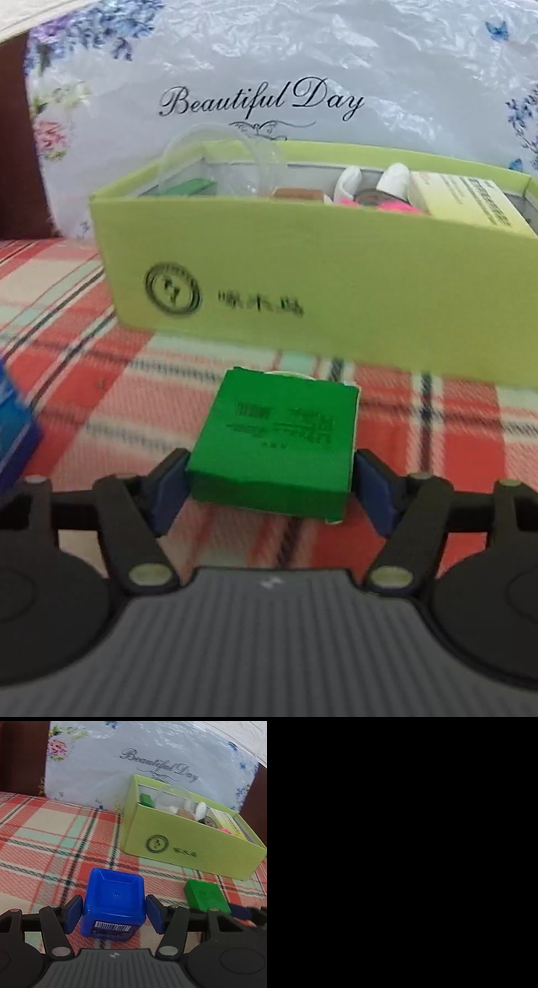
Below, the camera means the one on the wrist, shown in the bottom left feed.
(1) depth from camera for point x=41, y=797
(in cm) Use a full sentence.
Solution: Point x=41, y=797 appears at a camera distance of 36.0 cm.
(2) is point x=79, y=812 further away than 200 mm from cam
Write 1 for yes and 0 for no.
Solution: 1
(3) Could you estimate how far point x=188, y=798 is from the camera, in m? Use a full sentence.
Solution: The camera sees point x=188, y=798 at a depth of 0.388 m.
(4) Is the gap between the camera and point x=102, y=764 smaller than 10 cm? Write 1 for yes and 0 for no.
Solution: 0
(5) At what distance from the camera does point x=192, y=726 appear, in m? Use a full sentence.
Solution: In camera coordinates, point x=192, y=726 has a depth of 0.295 m.
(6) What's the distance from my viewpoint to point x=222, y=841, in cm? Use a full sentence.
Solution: In this image, the depth of point x=222, y=841 is roughly 27.4 cm.
